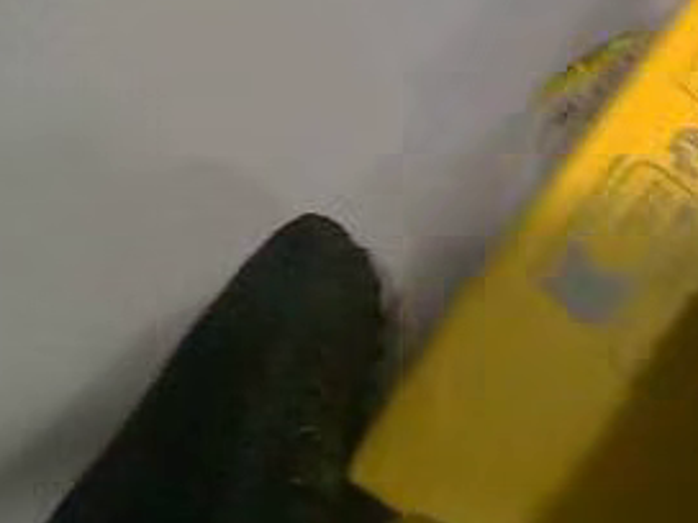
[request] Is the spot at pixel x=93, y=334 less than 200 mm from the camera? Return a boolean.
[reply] true
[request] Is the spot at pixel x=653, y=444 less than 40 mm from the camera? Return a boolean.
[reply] false
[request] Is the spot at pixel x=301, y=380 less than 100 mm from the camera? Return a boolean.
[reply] true
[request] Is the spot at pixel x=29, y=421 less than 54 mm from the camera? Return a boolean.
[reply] false
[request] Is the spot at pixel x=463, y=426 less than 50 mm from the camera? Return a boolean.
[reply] false
